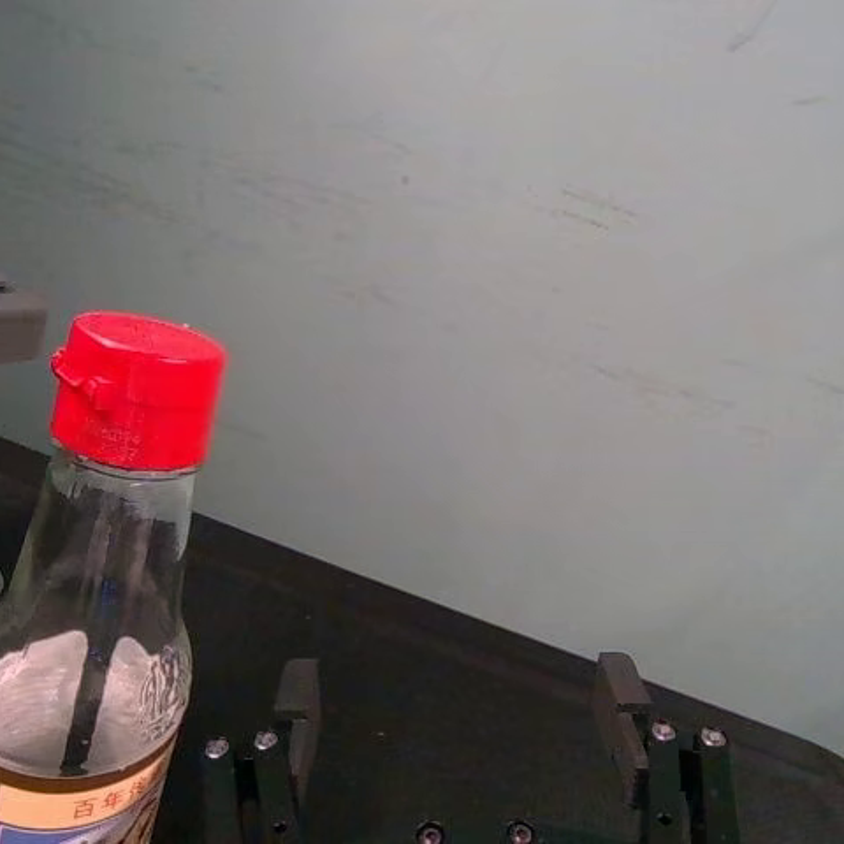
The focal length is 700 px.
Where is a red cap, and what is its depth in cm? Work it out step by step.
Position in the image: (139, 377)
Edges: (55, 375), (213, 409)
Apparent size = √((213 − 55)² + (409 − 375)²) = 162 px
True size ≈ 2.8 cm
Depth = focal length × true size / apparent size = 700 × 2.8 / 162 = 12.1 cm
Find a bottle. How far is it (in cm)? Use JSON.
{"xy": [72, 681], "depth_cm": 13.2}
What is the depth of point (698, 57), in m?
0.602
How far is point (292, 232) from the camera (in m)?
0.692
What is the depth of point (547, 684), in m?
0.378
